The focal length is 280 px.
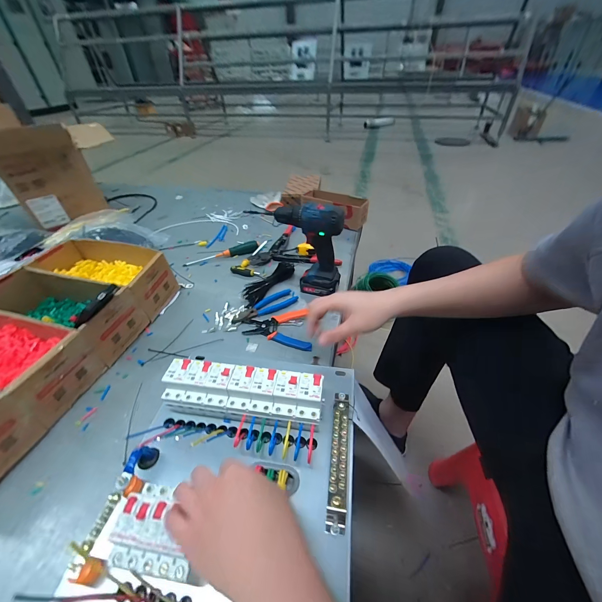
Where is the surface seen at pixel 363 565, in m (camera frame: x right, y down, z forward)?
(0.141, 0.594, 0.632)

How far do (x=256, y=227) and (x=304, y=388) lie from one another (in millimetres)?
727

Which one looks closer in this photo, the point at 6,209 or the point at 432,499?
the point at 432,499

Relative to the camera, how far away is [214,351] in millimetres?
581

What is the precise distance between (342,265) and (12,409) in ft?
2.32

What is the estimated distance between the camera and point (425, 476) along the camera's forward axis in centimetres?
76.0

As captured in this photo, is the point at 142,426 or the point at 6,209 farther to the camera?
the point at 6,209

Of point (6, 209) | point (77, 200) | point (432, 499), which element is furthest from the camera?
point (6, 209)

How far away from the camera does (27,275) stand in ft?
2.10

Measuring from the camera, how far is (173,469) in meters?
0.40

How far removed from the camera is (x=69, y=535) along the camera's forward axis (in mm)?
367

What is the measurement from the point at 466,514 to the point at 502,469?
0.40 meters

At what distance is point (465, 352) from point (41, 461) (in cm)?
77.0

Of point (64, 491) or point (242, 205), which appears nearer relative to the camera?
point (64, 491)

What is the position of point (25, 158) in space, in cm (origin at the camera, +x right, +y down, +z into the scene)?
(-88.2, -45.5, 90.1)

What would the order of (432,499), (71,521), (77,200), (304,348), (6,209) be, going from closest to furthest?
(71,521) < (304,348) < (432,499) < (77,200) < (6,209)

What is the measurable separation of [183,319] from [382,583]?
729mm

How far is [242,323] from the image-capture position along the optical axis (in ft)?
2.08

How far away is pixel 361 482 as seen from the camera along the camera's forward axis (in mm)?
761

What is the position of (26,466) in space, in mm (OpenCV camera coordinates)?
(-420, 254, 431)

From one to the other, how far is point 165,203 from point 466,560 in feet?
5.07

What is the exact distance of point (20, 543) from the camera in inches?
14.34

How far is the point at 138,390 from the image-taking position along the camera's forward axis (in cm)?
53.0
